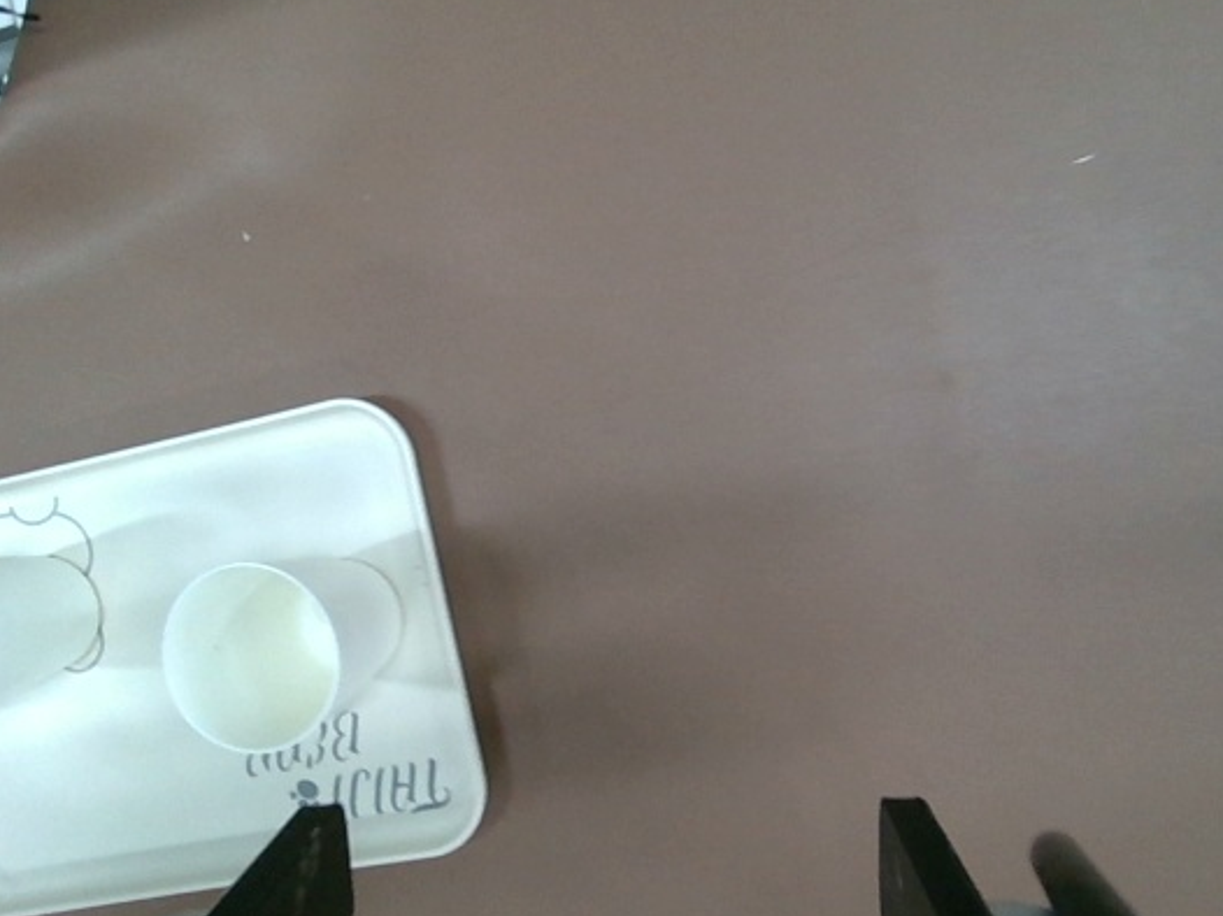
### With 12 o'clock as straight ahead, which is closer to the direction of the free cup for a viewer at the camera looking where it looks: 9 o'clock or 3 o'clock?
9 o'clock.

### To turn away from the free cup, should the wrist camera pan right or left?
Right.

